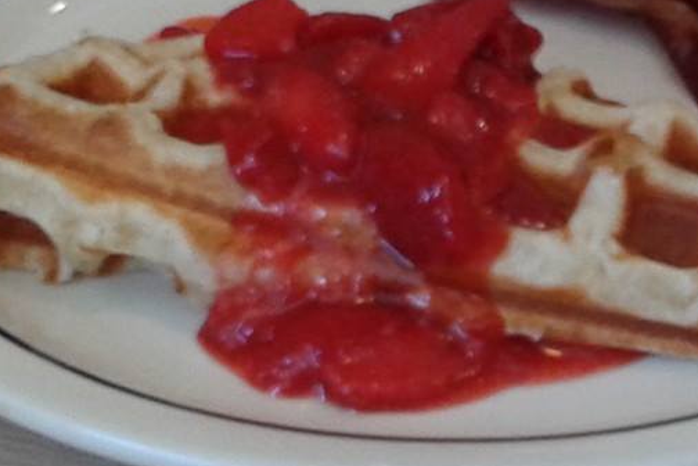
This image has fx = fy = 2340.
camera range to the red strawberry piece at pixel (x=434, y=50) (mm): 490
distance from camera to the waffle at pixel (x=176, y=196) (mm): 469
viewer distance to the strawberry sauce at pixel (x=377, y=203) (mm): 463
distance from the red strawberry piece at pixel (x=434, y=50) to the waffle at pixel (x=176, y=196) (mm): 63
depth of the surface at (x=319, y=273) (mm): 464
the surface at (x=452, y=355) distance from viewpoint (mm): 453
